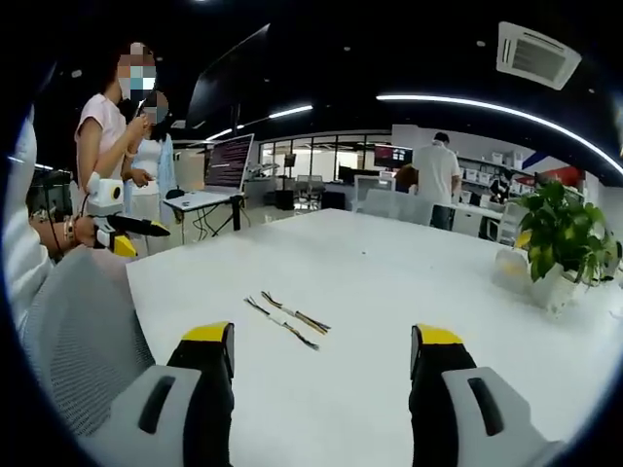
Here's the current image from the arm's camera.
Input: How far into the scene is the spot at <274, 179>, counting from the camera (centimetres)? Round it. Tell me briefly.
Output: I'd say 557 cm.
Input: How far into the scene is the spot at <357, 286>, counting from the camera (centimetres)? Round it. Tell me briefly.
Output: I'd say 44 cm.
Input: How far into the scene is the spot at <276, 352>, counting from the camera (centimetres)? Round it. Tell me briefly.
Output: I'd say 25 cm.
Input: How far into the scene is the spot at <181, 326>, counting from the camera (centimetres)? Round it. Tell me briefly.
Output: I'd say 27 cm.
